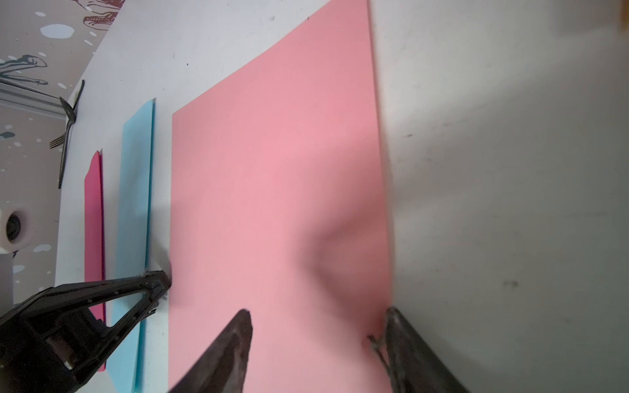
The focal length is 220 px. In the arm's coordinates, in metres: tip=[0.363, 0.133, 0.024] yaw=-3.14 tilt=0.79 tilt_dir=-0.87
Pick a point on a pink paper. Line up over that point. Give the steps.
Pink paper: pixel (280, 244)
Spot straight below the gripper: (346, 307)
Error right in the image ≈ -0.043 m
Error up in the image ≈ 0.026 m
Image right, in the arm's axes = (cos(yaw), sin(yaw)) = (cos(-3.14), sin(-3.14)) = (-1.000, -0.002)
Image up, in the arm's axes = (-sin(yaw), cos(yaw)) = (0.002, -1.000)
Move = error right × image right + error up × image up = -0.043 × (-1.000, -0.002) + 0.026 × (0.002, -1.000) = (0.043, -0.026) m
New position = tip + move = (0.363, 0.133) + (0.043, -0.026) = (0.406, 0.107) m
Length of the move = √(0.043² + (-0.026)²) = 0.050 m
Lined up to begin with (within 0.02 m)? 0.050 ≥ 0.02, so no
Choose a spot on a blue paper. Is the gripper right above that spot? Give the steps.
Blue paper: pixel (136, 157)
Spot straight below the gripper: (346, 307)
Error right in the image ≈ -0.280 m
Error up in the image ≈ 0.109 m
Image right, in the arm's axes = (cos(yaw), sin(yaw)) = (cos(-3.14), sin(-3.14)) = (-1.000, -0.002)
Image up, in the arm's axes = (-sin(yaw), cos(yaw)) = (0.002, -1.000)
Move = error right × image right + error up × image up = -0.280 × (-1.000, -0.002) + 0.109 × (0.002, -1.000) = (0.280, -0.108) m
New position = tip + move = (0.363, 0.133) + (0.280, -0.108) = (0.643, 0.025) m
Length of the move = √(0.280² + (-0.108)²) = 0.300 m
Lined up (within 0.02 m)? 0.300 ≥ 0.02, so no
